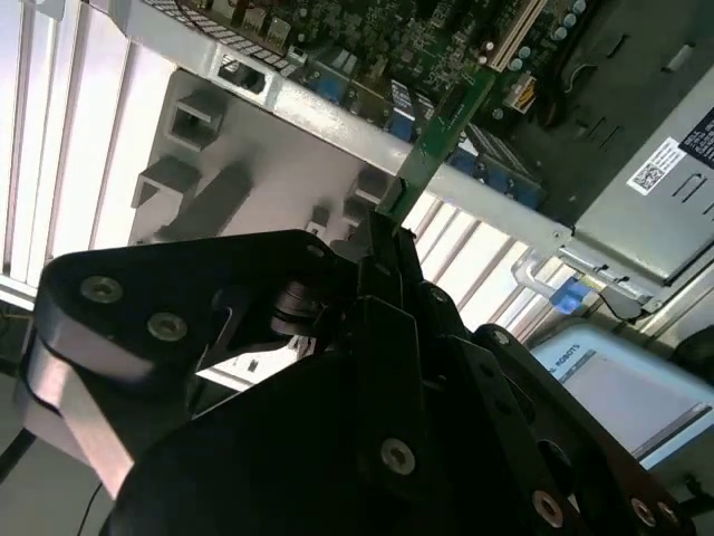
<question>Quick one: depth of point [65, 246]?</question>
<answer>443 millimetres.</answer>
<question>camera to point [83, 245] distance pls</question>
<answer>440 millimetres.</answer>
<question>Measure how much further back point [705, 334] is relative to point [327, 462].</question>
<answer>383 millimetres.</answer>
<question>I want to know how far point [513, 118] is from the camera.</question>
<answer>334 millimetres.</answer>
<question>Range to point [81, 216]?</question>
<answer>423 millimetres.</answer>
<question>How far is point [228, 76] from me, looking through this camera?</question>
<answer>190 millimetres.</answer>
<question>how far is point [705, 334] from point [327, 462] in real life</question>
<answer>531 millimetres.</answer>
